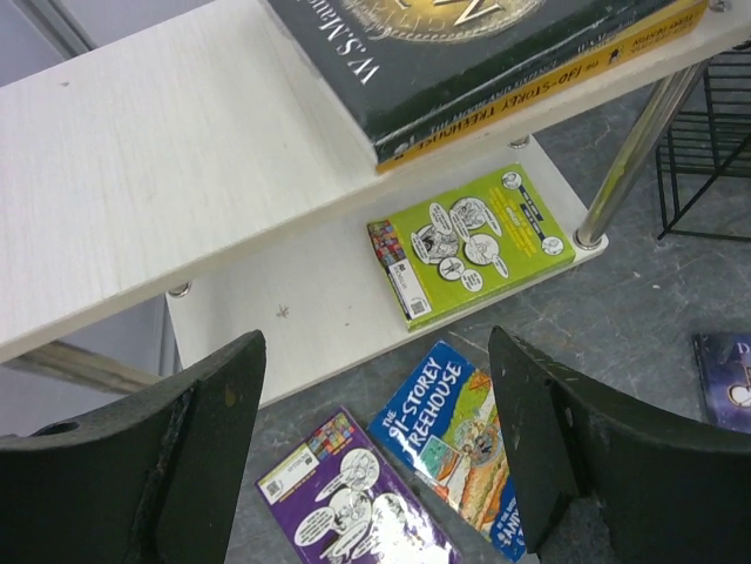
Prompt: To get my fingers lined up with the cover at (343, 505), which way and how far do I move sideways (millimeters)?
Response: 39mm left

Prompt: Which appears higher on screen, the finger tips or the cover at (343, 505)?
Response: the finger tips

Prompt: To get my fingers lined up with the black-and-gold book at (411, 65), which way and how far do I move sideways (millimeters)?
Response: 15mm right

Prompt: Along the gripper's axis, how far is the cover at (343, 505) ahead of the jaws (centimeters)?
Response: 5cm

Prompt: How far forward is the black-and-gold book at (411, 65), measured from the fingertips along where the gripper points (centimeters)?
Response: 12cm

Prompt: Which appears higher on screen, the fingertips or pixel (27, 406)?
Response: the fingertips

